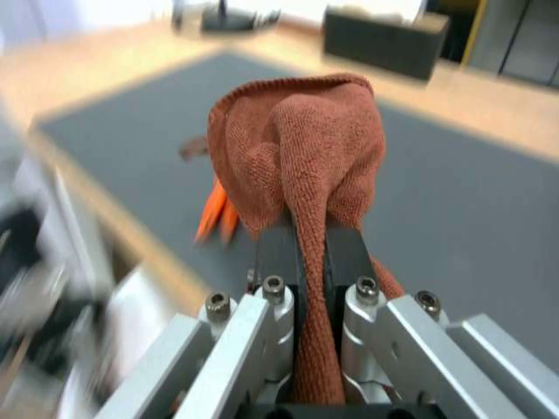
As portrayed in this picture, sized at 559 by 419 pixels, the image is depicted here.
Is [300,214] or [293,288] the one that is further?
[300,214]

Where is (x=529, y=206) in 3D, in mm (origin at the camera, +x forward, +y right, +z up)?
(312, 276, 3)

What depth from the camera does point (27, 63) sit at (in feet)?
1.910

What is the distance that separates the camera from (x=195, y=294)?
236 mm

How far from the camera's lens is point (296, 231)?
4.58 inches

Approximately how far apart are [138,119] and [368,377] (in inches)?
17.14

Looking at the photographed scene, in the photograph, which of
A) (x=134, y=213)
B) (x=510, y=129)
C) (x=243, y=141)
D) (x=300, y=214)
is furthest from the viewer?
(x=510, y=129)

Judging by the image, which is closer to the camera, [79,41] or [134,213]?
[134,213]

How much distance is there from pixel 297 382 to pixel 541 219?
34.2 cm

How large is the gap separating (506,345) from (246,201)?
11.7 cm

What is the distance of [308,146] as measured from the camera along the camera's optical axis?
13.1 cm

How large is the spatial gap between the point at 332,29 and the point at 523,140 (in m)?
0.372

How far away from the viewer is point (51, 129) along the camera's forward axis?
1.324 ft

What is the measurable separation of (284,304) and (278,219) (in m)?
0.039

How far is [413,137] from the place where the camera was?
40.8 centimetres

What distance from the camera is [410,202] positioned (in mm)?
314

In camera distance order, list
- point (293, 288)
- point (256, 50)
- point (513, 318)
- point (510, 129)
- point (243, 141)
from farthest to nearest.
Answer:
point (256, 50)
point (510, 129)
point (513, 318)
point (243, 141)
point (293, 288)

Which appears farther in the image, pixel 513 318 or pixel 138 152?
pixel 138 152

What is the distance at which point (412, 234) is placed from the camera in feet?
0.926

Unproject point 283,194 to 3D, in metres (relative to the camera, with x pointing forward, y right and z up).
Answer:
(0.138, 0.002, 0.006)

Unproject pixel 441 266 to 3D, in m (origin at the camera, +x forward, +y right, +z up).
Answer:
(0.256, 0.146, -0.038)

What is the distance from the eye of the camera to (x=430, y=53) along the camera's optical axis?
0.517 m

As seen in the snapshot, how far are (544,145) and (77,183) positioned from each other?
621mm
